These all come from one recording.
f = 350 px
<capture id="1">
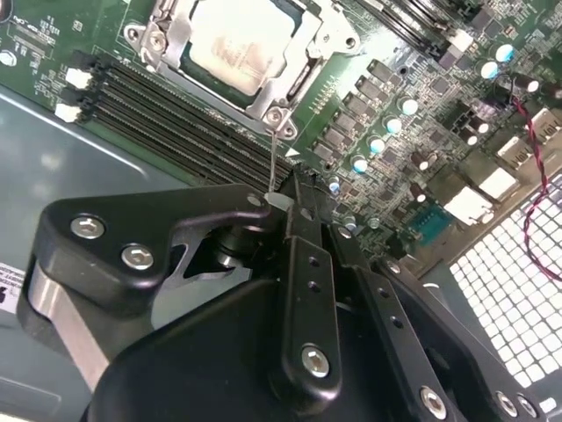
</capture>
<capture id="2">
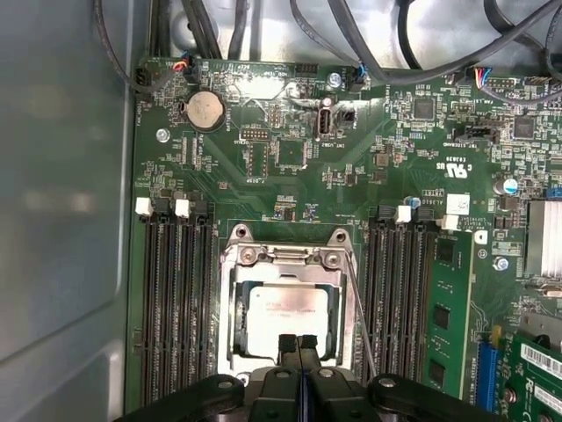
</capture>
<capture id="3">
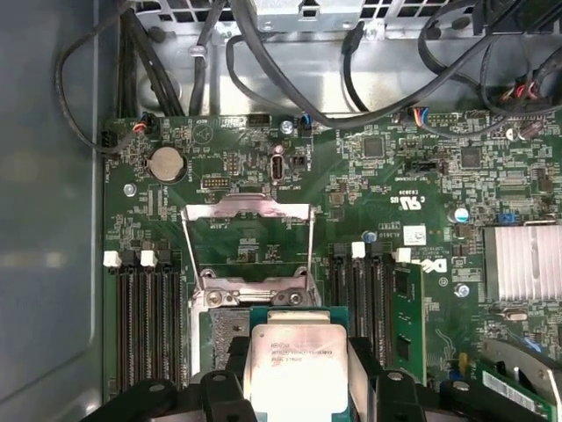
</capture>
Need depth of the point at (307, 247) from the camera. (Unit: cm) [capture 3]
20.5 centimeters

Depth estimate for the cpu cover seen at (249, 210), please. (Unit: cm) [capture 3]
20.4 centimeters

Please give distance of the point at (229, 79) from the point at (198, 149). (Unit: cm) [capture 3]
5.5 centimeters

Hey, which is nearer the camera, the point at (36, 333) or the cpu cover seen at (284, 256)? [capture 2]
the point at (36, 333)

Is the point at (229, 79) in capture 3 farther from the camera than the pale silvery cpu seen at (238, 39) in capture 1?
yes

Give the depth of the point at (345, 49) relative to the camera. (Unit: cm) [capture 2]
20.8 centimeters

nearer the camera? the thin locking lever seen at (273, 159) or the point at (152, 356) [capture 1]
the point at (152, 356)

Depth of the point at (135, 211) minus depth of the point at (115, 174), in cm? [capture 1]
-11.6 centimeters

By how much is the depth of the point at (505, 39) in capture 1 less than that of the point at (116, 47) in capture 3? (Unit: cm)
5.2 centimeters

